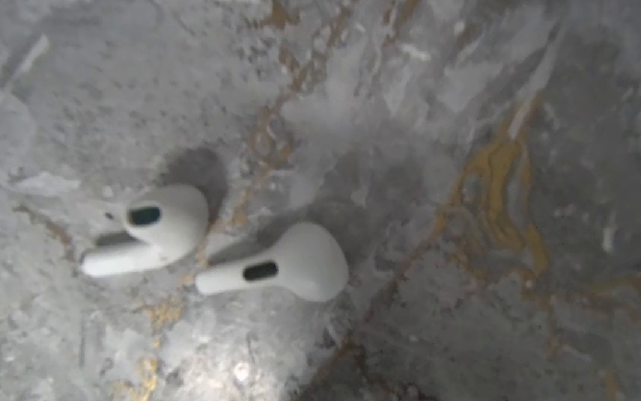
Find the distance between point <306, 57> and the camera.

8.9 centimeters

Judging from the image, how far is point <150, 368> from point <306, 57>?

7.8 centimeters

Now find how far point <537, 130> is from point <428, 140>.

2.3 centimeters

What distance is point <428, 140> from the camera at?

8.6 centimeters

Point <436, 284> — depth?

8.7 centimeters

